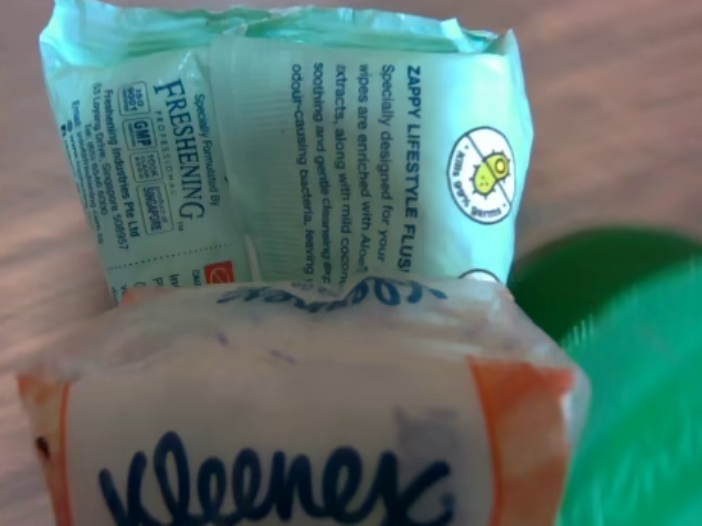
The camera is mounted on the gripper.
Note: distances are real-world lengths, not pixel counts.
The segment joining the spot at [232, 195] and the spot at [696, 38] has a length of 16.3 centimeters.
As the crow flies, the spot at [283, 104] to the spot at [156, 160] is 2.0 centimeters.
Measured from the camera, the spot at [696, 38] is 16.2 centimeters away.
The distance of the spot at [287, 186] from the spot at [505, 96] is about 3.2 centimeters.
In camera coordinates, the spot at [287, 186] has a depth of 6.9 centimeters.
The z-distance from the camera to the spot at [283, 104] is 6.5 centimeters.
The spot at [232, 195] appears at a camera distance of 7.0 centimeters.
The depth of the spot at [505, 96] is 7.0 centimeters.
